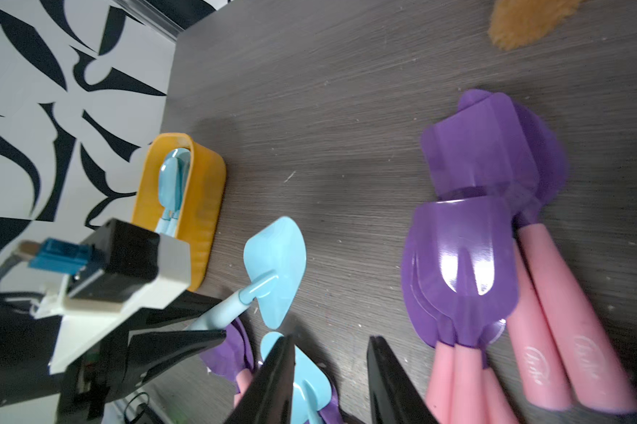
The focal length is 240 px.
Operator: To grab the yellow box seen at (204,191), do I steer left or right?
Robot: Left.
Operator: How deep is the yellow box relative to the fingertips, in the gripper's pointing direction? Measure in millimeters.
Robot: 274 millimetres.
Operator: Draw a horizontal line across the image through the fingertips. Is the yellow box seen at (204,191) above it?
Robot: Yes.
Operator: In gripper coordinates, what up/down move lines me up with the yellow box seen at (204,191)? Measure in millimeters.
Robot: 53 millimetres down.
